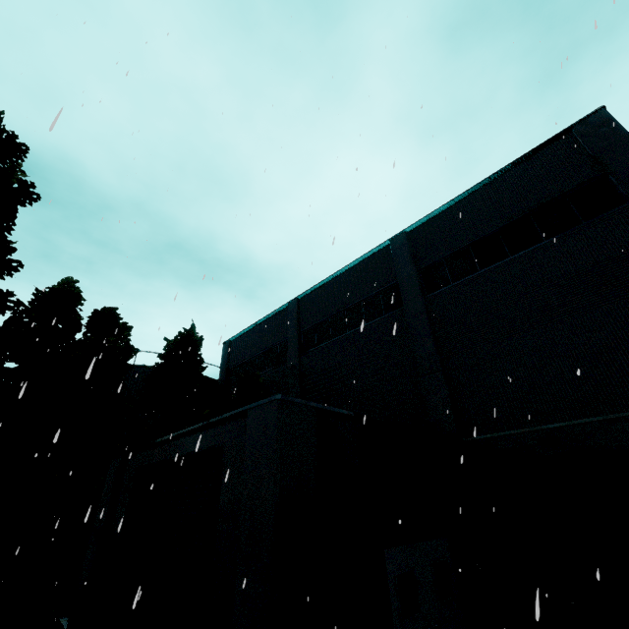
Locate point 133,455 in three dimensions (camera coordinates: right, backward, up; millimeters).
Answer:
(-5878, -10195, -4572)

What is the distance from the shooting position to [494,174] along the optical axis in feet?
43.7

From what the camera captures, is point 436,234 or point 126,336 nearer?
point 436,234

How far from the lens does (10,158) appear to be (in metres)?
9.30

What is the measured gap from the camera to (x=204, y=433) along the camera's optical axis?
24.5ft

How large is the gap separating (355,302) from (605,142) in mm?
11178

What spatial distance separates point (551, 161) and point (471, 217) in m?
3.24

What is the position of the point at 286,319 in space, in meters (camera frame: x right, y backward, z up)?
(-1.86, -20.86, -0.36)

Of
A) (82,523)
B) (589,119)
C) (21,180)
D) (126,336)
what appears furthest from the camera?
(126,336)

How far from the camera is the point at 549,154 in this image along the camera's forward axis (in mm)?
12156

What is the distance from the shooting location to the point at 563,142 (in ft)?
39.2

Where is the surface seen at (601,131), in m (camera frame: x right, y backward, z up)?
(9.98, -10.92, 6.37)

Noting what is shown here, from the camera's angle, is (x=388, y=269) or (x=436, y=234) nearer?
(x=436, y=234)

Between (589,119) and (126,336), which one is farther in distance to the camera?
(126,336)

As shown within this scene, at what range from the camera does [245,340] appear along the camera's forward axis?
78.0 ft

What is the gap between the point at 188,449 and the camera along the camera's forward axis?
777cm

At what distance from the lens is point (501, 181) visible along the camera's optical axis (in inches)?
520

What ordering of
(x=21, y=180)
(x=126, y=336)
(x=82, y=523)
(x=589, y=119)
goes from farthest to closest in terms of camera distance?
(x=126, y=336)
(x=82, y=523)
(x=589, y=119)
(x=21, y=180)

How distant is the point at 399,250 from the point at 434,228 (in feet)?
6.13

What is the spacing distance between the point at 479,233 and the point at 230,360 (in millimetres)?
18767

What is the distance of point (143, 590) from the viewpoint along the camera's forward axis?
7586 millimetres

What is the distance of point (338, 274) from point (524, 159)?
10.0 metres

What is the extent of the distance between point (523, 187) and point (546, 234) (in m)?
2.43
